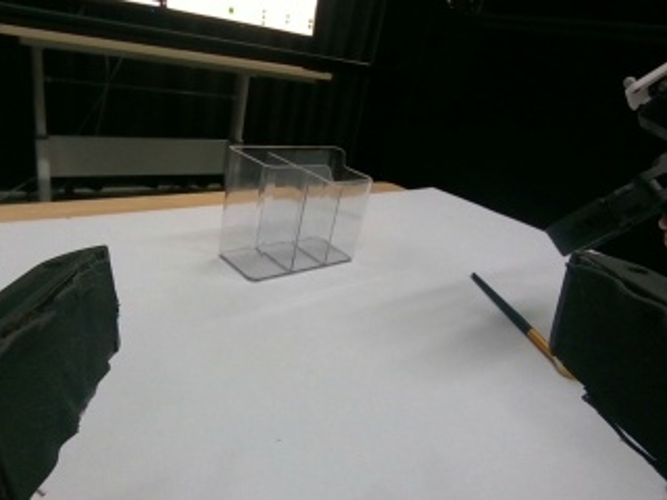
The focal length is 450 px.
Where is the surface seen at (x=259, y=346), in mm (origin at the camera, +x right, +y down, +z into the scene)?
(-50, 65, 302)

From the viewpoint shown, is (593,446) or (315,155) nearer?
(593,446)

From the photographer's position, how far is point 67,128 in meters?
1.719

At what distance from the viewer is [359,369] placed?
11.94 inches

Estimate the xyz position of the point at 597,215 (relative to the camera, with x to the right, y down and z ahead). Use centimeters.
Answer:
(17.0, -2.2, 31.0)

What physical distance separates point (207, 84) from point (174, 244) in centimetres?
176.9

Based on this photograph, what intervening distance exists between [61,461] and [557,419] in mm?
288

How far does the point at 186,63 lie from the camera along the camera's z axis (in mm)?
1274

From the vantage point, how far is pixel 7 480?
57 millimetres

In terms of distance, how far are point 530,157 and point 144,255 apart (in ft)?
3.770

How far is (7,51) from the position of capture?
5.434 ft

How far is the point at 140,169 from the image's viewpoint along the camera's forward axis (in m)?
1.724

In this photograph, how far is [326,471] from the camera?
0.223m

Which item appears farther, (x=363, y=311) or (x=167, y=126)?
(x=167, y=126)

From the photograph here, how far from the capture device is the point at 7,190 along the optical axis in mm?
1880

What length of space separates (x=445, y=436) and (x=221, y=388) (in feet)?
0.431

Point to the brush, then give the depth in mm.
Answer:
[517, 321], 411 mm

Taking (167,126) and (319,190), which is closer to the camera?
(319,190)

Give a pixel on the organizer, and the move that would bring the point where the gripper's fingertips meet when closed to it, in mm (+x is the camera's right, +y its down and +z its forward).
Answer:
(292, 213), offset (-34, -38, 265)
